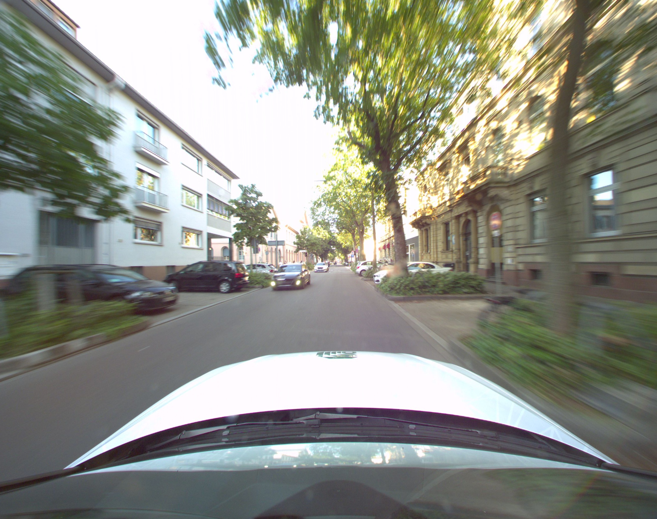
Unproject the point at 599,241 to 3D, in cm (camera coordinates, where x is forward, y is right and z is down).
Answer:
(780, 845, -52)

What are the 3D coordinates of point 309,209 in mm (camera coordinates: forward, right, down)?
(31244, -3004, -6056)

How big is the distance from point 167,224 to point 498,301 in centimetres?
1880

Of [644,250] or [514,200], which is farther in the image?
[514,200]

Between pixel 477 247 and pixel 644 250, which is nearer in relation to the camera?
pixel 644 250

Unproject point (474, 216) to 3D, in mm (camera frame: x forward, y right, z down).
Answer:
(14811, 8507, -2449)

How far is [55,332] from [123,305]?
137 centimetres

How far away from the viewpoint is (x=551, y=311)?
3.13 metres

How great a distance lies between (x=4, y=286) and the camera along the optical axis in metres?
8.39

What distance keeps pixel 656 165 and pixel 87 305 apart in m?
14.3

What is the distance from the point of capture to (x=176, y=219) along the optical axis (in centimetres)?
1740

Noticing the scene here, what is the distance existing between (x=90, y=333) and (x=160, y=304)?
281 cm

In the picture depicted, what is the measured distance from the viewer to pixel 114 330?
515cm

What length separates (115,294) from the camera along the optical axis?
6.81 meters

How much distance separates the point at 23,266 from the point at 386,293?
13488mm

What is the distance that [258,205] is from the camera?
17.4 metres

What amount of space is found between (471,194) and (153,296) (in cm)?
1472

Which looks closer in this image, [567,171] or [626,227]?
[567,171]

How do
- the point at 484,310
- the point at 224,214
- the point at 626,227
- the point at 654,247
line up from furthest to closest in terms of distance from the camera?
1. the point at 224,214
2. the point at 626,227
3. the point at 654,247
4. the point at 484,310

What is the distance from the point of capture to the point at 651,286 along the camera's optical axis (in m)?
6.51

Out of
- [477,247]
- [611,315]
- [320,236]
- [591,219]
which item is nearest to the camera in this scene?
[611,315]

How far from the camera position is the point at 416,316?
657 centimetres

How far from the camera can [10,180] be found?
476 cm
